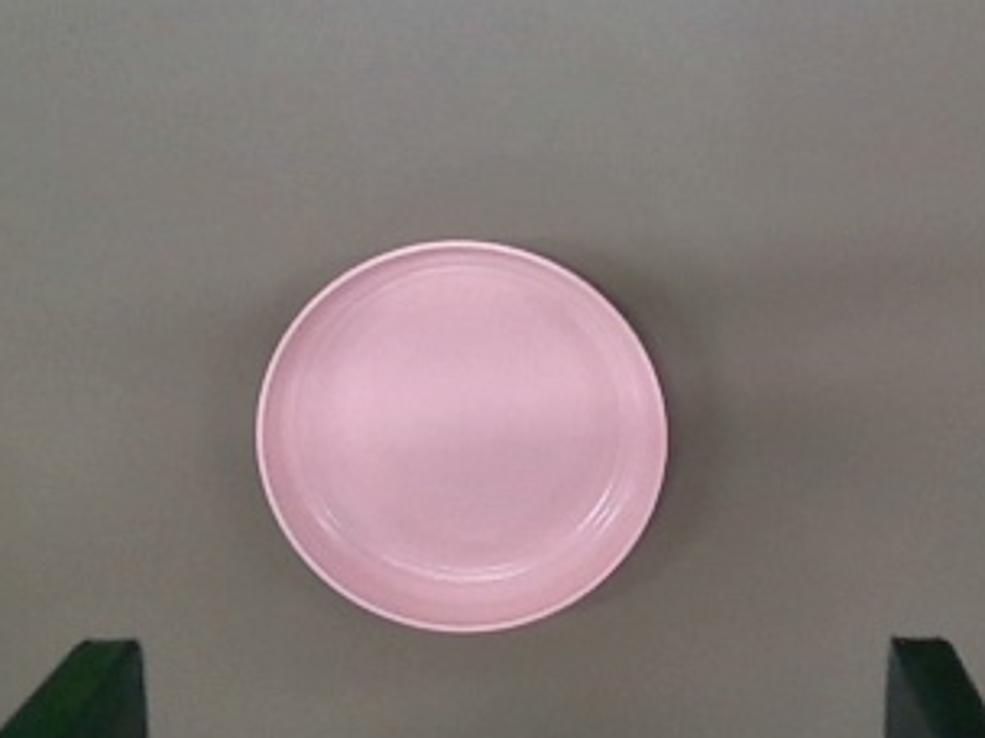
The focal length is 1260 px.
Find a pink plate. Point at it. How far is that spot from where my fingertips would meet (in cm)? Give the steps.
Where the fingertips would meet: pixel (521, 666), depth: about 16.4 cm
Pink plate: pixel (464, 428), depth: about 62.3 cm
Forward = object depth - fingertip depth = 62.3 - 16.4 = 45.9 cm
Right of the fingertips: about -5.6 cm
Down from the fingertips: about 5.5 cm
Straight-line distance = sqrt(forward^2 + right^2 + down^2) = sqrt(45.9^2 + (-5.6)^2 + 5.5^2) = 46.6 cm
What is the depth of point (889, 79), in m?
0.60
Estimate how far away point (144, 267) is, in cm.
61.4
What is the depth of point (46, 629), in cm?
64.2
